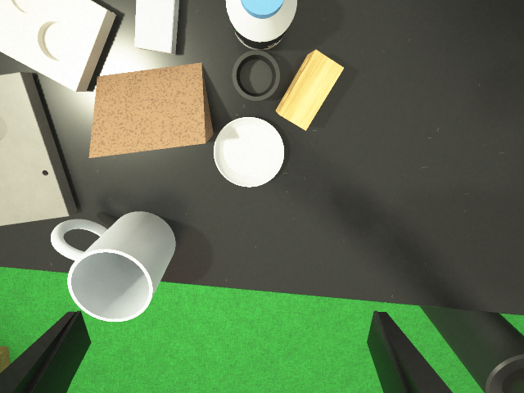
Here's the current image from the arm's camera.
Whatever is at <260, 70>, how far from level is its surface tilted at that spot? ~0°.
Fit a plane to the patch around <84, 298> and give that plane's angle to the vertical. ~0°.
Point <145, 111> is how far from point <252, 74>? ~106 mm.
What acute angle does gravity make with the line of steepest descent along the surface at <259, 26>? ~30°.
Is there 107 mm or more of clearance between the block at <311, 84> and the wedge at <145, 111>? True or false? False.
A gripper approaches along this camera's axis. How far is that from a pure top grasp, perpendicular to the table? ~18°.
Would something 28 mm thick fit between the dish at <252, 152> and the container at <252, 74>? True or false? False.
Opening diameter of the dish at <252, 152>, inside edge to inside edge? ~68 mm.
